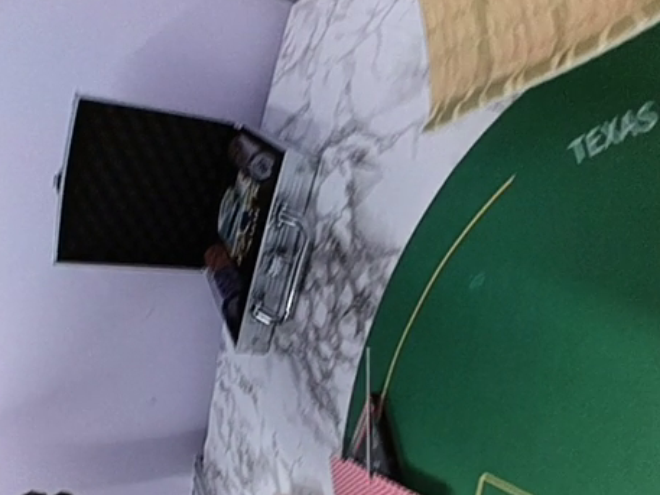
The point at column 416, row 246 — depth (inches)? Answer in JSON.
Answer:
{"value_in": 11.4}
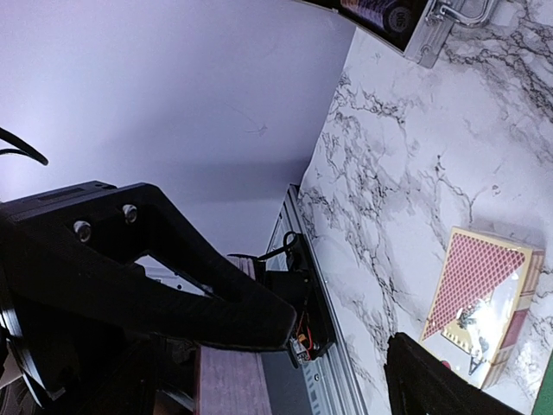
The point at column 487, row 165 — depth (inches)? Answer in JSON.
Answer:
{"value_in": 6.5}
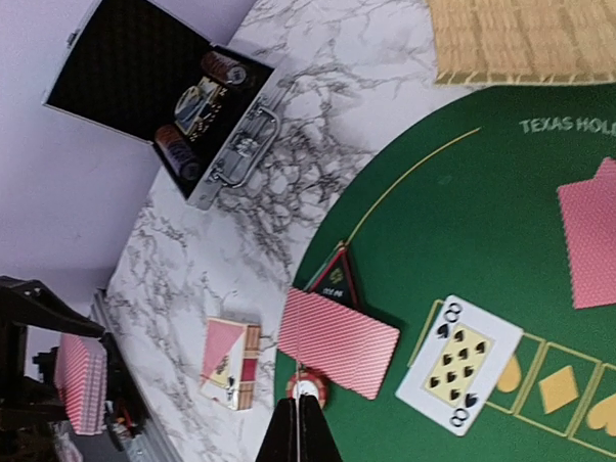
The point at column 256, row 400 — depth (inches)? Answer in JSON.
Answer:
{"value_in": 12.8}
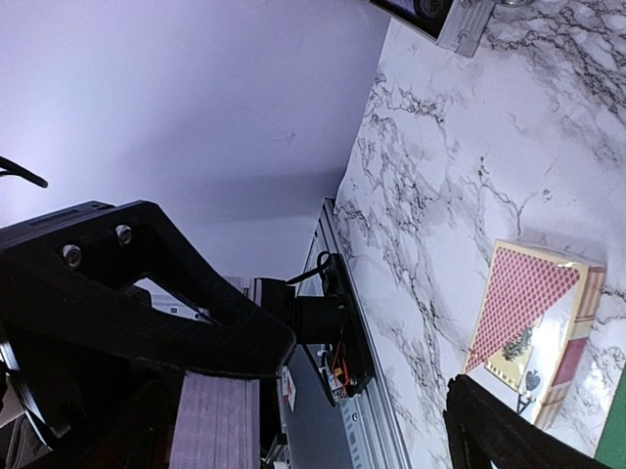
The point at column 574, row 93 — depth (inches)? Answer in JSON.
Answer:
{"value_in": 5.1}
